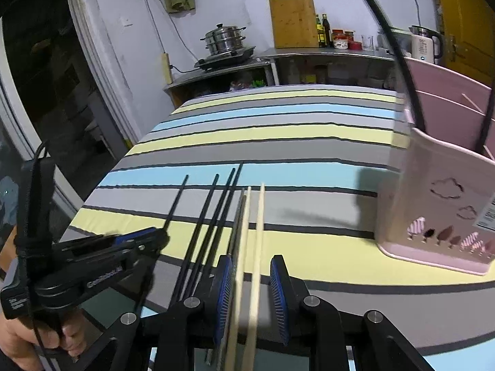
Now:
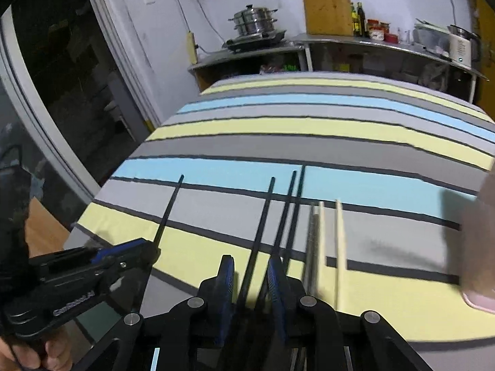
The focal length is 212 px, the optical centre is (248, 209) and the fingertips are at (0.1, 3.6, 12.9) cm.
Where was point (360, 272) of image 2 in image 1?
[275, 231]
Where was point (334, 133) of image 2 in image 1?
[271, 136]
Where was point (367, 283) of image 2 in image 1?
[281, 238]
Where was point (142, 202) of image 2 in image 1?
[123, 202]
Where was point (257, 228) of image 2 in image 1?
[201, 209]
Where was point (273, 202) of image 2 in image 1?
[215, 191]
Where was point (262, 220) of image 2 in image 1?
[206, 204]
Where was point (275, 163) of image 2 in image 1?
[221, 164]
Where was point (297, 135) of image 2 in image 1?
[241, 141]
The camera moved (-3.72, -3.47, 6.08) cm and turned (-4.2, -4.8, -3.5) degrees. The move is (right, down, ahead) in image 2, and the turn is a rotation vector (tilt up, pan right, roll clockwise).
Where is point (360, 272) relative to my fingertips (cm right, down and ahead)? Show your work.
Same point in image 1: (275, 231)
Lens distortion: too large to triangulate
Depth by eye ≈ 12.4 cm
Right of the camera ≈ 7.6 cm
Down from the camera ≈ 4.3 cm
Offset = (right, down, depth) − fingertips = (7.6, 4.3, 12.4) − (0.1, 3.6, 12.9) = (7.5, 0.7, -0.5) cm
Would the fingertips close on that exact spot? no
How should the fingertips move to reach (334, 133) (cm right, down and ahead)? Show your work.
Same point in image 1: (271, 136)
Lens distortion: too large to triangulate
Depth by eye ≈ 22.6 cm
Right of the camera ≈ 10.4 cm
Down from the camera ≈ -9.2 cm
Offset = (right, down, depth) − fingertips = (10.4, -9.2, 22.6) − (0.1, 3.6, 12.9) = (10.3, -12.8, 9.7) cm
Would the fingertips close on that exact spot? no
